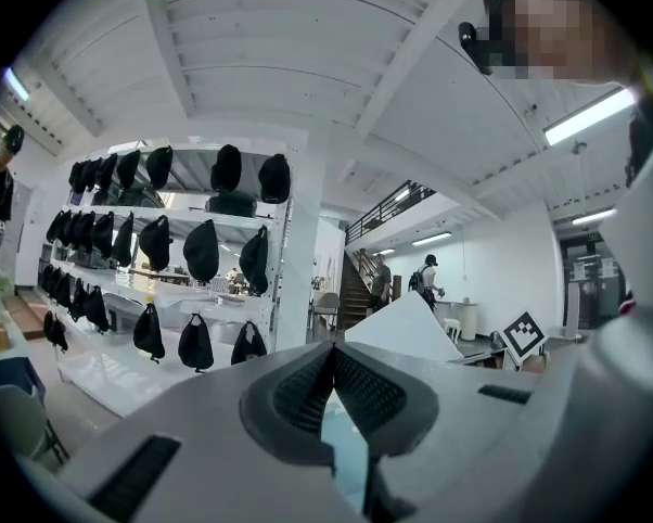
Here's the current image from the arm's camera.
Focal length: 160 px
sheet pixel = [405, 330]
